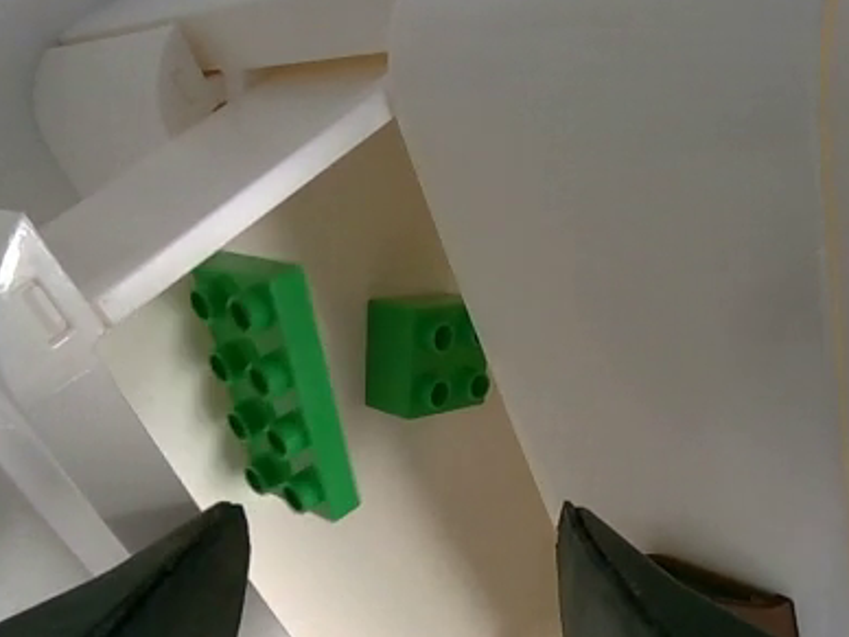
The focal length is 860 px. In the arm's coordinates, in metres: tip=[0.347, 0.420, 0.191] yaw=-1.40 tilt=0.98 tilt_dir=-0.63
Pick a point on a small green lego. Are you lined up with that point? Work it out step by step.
Small green lego: pixel (252, 303)
Where the gripper would land, going straight down: (5, 375)
Offset right in the picture ≈ 0.018 m
Offset up in the picture ≈ 0.030 m
Picture right, in the arm's axes = (cos(yaw), sin(yaw)) = (cos(-1.40), sin(-1.40)) = (0.170, -0.985)
Picture up, in the arm's axes = (-sin(yaw), cos(yaw)) = (0.985, 0.170)
Move = offset right × picture right + offset up × picture up = 0.018 × (0.170, -0.985) + 0.030 × (0.985, 0.170) = (0.033, -0.013) m
New position = tip + move = (0.347, 0.420) + (0.033, -0.013) = (0.380, 0.407) m
Distance to move = √(0.033² + (-0.013)²) = 0.035 m
Lined up (within 0.02 m)? 0.035 ≥ 0.02, so no
